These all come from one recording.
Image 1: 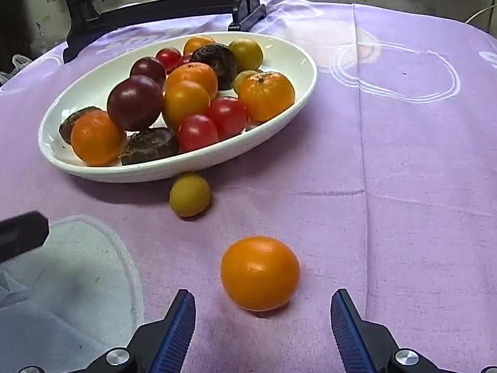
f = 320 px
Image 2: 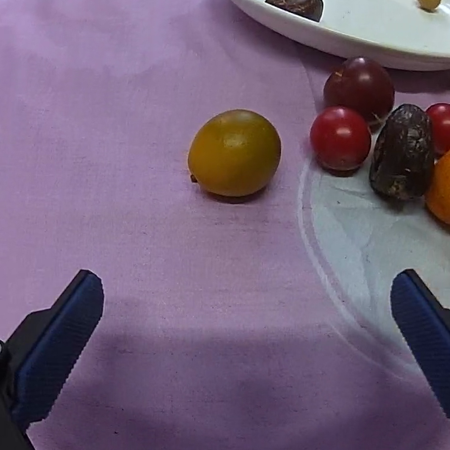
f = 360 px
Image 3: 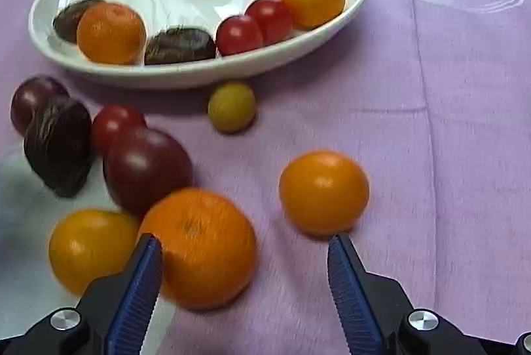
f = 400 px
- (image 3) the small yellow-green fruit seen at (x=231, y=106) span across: 1.0 inches
